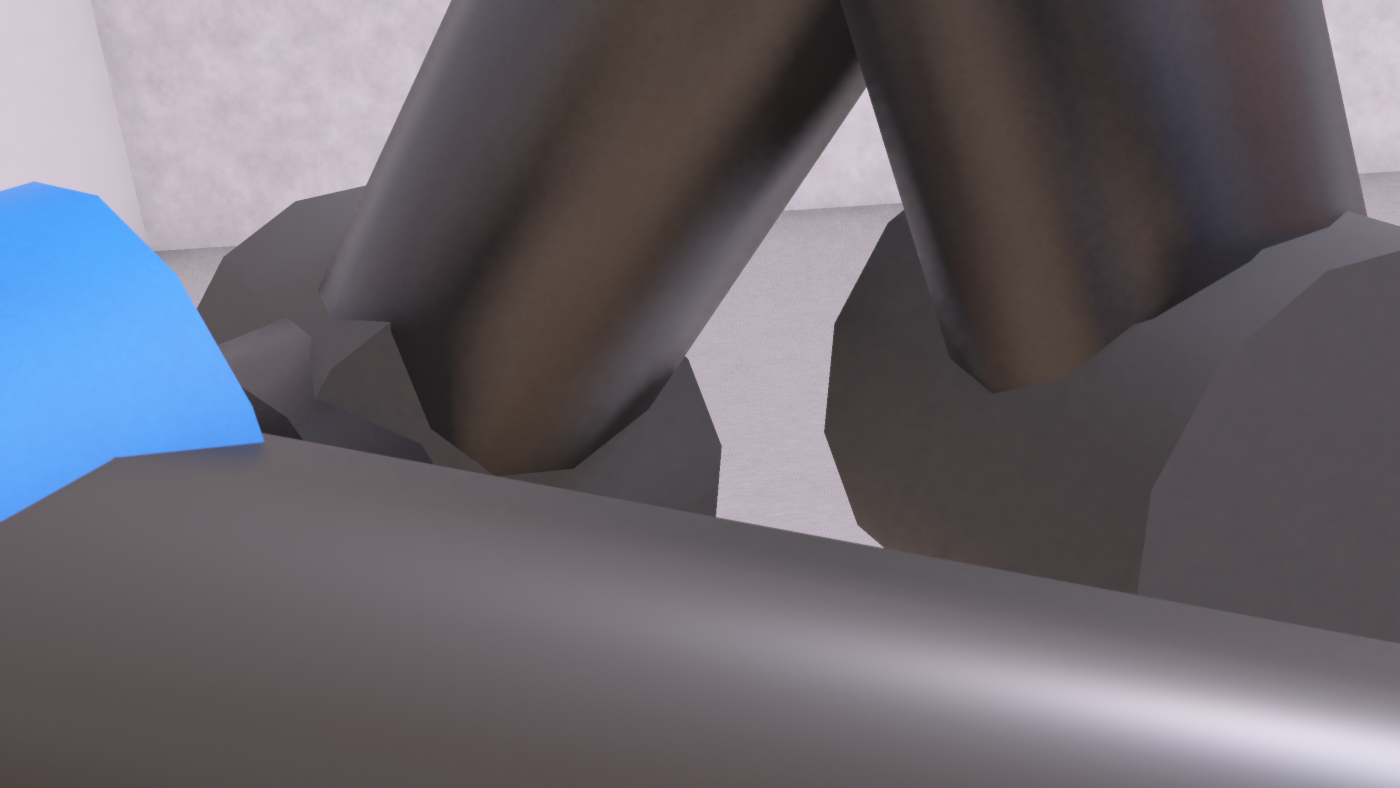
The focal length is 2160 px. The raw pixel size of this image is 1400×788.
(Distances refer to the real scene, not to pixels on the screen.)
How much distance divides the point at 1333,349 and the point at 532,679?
0.594 ft

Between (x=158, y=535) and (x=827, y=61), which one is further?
(x=827, y=61)

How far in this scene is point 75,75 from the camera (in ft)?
14.182

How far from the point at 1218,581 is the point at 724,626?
6.23 inches

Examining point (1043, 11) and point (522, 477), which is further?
point (522, 477)

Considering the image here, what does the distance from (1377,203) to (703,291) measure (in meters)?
3.493

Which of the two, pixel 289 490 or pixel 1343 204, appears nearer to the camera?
pixel 289 490

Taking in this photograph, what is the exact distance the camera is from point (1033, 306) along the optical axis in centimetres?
34.8

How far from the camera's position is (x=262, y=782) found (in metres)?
0.190

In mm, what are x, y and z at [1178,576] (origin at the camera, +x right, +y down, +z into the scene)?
(73, 28, 330)

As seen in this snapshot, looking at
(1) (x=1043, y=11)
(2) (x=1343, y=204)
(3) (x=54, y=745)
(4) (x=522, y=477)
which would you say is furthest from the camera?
(4) (x=522, y=477)

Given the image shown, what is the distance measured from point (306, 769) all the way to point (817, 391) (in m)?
3.038

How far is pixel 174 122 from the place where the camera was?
4440 millimetres

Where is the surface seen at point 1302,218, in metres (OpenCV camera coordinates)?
(0.095, -0.028, 0.343)

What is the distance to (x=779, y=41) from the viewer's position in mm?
358

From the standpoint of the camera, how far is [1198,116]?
329mm

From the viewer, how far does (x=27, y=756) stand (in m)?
0.190

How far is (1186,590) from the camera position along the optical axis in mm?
332

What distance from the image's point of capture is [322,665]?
0.627ft

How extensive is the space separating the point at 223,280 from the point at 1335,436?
277 millimetres

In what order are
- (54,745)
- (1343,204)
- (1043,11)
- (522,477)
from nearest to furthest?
(54,745) → (1043,11) → (1343,204) → (522,477)

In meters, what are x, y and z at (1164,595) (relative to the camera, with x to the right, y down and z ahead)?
(0.071, 0.031, 0.330)
